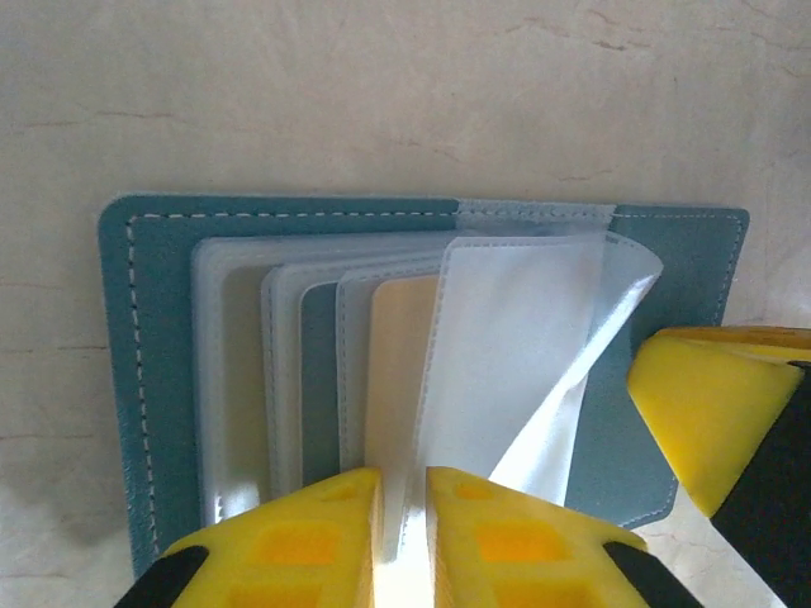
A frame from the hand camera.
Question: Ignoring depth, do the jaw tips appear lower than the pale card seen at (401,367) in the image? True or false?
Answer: True.

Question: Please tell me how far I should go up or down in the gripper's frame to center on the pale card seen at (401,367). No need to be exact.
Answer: Move 2cm up.

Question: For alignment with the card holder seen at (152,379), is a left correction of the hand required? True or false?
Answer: true

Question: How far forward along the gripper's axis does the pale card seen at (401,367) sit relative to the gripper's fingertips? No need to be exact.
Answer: Around 1cm to go.

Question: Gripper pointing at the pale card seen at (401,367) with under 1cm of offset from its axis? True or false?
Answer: false

